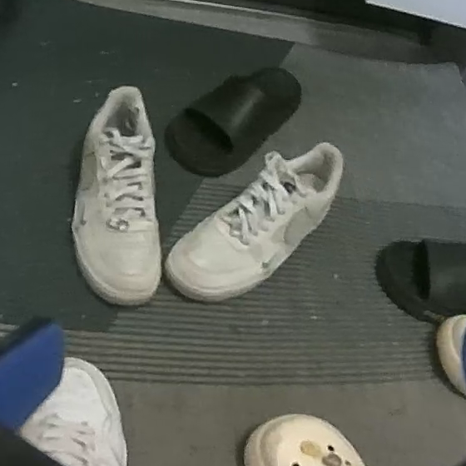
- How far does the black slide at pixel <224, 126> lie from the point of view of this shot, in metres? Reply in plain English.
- Measured from the camera, the black slide at pixel <224, 126> is 0.865 metres away.
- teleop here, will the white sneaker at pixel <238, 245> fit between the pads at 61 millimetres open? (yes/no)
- no
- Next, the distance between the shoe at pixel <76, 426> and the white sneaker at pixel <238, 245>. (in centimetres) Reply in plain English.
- The straight-line distance between the shoe at pixel <76, 426> and the white sneaker at pixel <238, 245> is 29.6 centimetres.
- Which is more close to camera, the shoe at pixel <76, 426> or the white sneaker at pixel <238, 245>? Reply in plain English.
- When the shoe at pixel <76, 426> and the white sneaker at pixel <238, 245> are compared by distance to the camera, the closer is the shoe.
